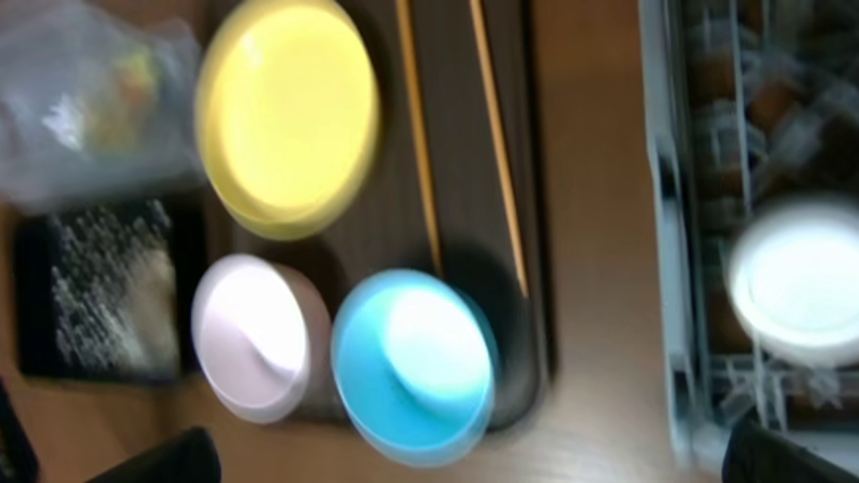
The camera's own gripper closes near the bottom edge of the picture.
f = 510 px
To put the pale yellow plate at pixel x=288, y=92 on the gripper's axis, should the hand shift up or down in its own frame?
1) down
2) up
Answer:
2)
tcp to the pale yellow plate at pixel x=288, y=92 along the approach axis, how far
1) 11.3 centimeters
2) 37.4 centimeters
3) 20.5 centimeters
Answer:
2)
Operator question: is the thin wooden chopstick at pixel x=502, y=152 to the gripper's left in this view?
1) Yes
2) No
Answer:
2)
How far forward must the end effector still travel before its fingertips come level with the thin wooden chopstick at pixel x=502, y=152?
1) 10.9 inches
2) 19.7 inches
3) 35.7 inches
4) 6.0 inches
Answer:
1)
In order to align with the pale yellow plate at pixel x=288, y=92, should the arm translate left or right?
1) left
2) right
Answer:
1)
